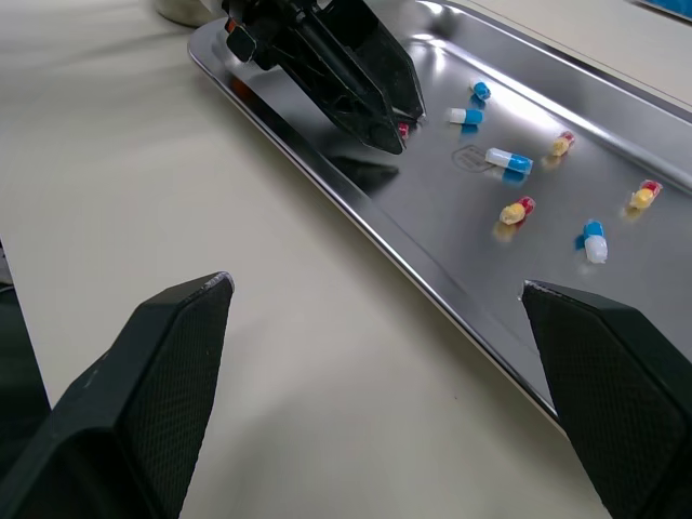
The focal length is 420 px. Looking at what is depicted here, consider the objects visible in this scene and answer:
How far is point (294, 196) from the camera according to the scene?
0.590ft

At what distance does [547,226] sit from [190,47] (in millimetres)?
200

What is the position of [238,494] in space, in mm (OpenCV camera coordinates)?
(-26, 56, 102)

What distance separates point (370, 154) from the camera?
0.209m

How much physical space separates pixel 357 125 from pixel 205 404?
5.89 inches

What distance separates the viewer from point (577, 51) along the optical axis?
13.40 inches

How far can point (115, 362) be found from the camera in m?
0.061

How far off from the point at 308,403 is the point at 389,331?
1.42 inches

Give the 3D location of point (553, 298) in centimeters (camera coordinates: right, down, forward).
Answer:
(4.5, 0.7, 9.1)

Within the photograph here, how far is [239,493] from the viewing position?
0.102 meters

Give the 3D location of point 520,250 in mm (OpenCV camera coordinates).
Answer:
(74, -6, 175)

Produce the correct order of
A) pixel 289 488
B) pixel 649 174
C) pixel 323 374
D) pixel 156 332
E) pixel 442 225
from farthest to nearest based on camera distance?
pixel 649 174, pixel 442 225, pixel 323 374, pixel 289 488, pixel 156 332

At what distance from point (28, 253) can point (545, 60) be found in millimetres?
303

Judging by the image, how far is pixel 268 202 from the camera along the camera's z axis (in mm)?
176

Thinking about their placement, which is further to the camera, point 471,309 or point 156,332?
point 471,309

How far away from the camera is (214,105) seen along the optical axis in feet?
0.728

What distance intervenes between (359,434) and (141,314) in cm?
7.1

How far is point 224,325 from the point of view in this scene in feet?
0.318

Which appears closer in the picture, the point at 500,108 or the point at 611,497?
the point at 611,497

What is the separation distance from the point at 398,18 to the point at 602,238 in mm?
216

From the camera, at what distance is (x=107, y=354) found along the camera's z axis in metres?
0.063

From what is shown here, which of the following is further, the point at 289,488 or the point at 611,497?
the point at 289,488

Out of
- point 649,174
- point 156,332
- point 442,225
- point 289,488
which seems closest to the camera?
point 156,332
